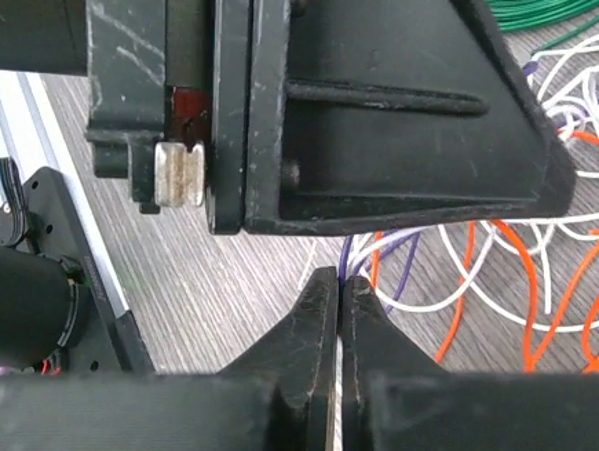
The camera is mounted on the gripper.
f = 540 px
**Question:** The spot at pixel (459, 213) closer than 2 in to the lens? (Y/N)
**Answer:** N

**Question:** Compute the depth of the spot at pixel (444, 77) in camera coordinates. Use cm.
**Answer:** 10.4 cm

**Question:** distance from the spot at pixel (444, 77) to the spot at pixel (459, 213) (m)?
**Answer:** 0.028 m

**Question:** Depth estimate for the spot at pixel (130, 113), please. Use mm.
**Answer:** 79 mm

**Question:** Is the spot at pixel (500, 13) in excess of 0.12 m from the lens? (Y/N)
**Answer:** Y

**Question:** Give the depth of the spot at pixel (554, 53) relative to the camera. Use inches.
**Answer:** 8.7 in

